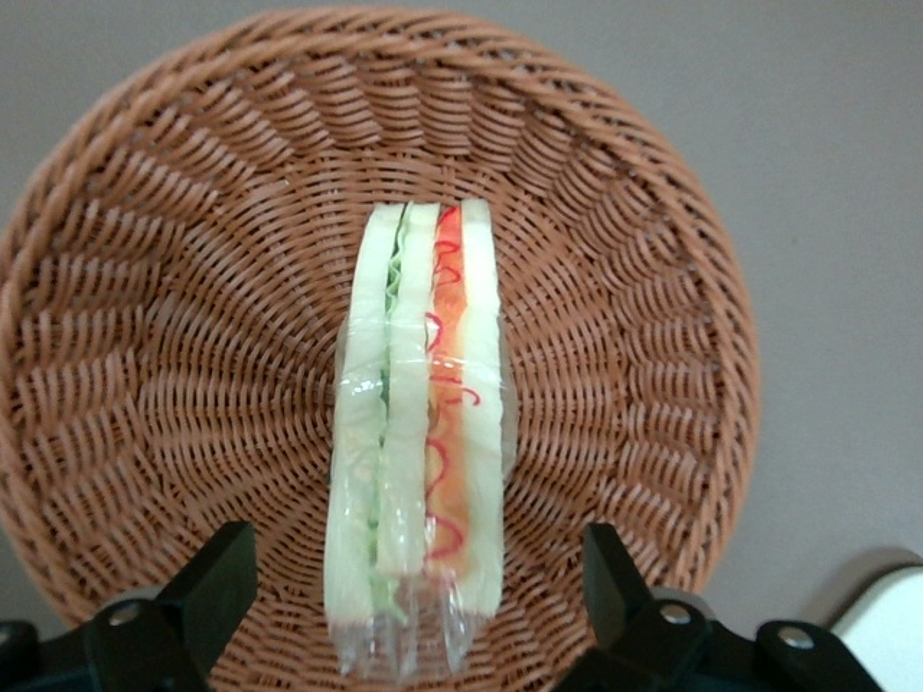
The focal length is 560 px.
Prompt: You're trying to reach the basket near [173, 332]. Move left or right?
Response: Left

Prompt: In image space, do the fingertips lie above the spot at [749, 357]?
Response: No

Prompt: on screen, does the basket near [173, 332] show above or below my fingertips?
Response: Above

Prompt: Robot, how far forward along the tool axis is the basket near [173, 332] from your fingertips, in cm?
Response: 8.9 centimetres

